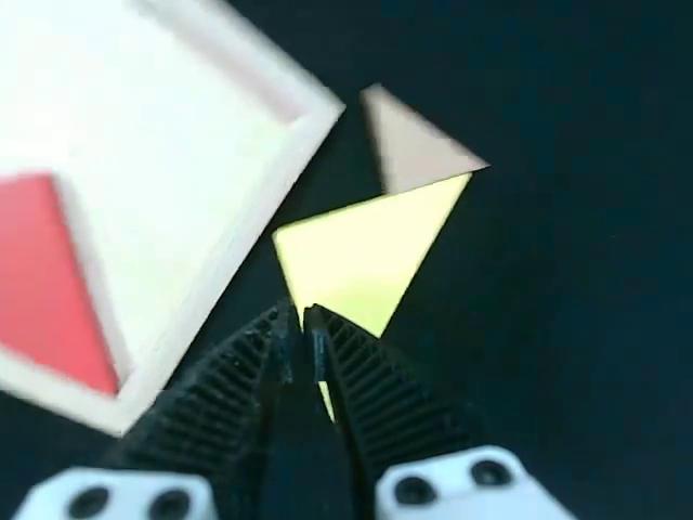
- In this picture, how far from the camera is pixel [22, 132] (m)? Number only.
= 0.140
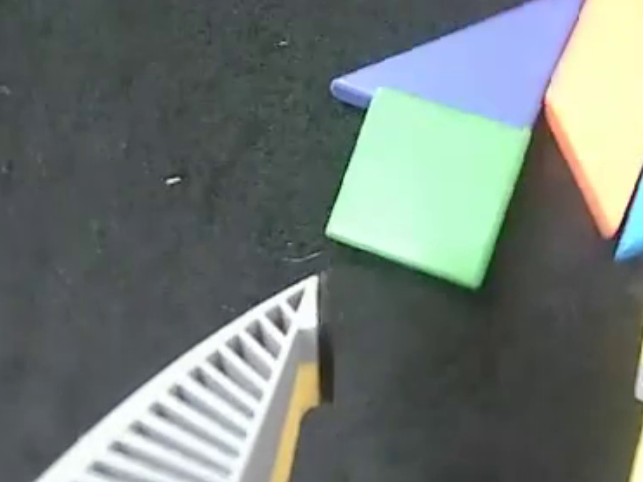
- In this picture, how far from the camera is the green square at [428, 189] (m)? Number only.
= 0.161
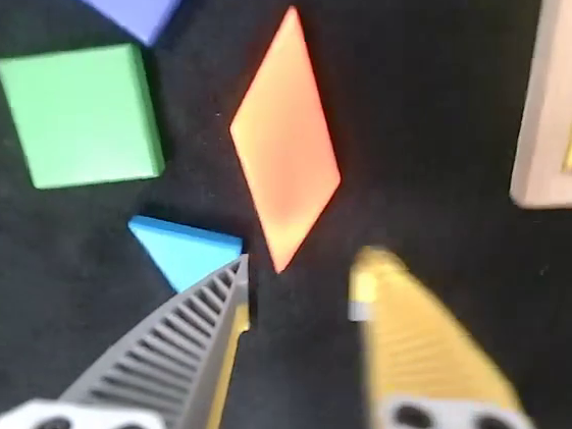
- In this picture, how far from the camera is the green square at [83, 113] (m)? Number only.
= 0.117
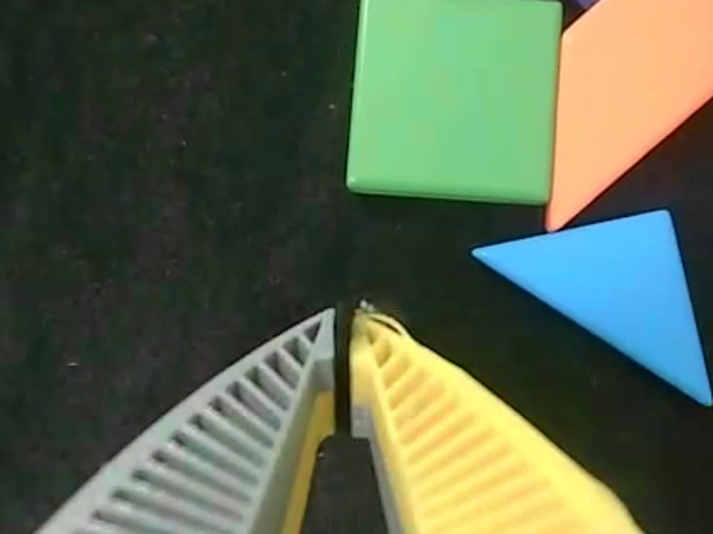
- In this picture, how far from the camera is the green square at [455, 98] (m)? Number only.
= 0.130
